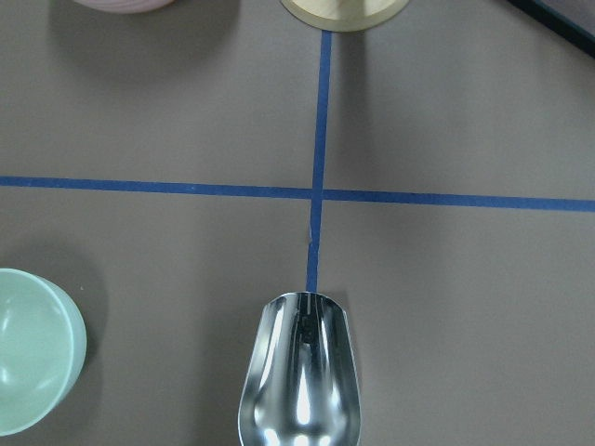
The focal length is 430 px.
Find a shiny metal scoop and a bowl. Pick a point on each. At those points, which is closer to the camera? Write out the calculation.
Shiny metal scoop: pixel (300, 395), depth ≈ 34.9 cm
Bowl: pixel (42, 325), depth ≈ 40.2 cm
Depths: 34.9 < 40.2
Closer to the camera: shiny metal scoop
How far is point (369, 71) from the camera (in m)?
0.402
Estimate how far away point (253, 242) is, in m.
0.397
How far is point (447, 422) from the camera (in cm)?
36.2
